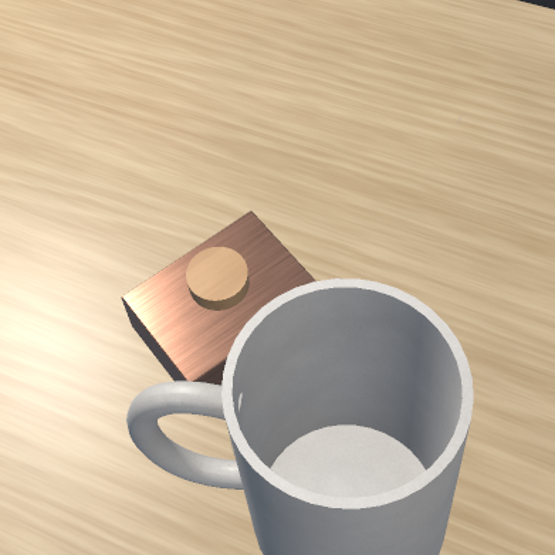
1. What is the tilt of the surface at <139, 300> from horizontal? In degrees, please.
approx. 0°
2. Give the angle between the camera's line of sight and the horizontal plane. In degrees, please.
approx. 60°
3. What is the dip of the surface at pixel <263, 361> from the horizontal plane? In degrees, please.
approx. 90°
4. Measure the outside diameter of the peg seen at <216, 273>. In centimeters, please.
approx. 2.4cm
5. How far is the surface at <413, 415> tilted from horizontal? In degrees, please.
approx. 90°
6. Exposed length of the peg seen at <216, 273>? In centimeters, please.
approx. 0.8cm
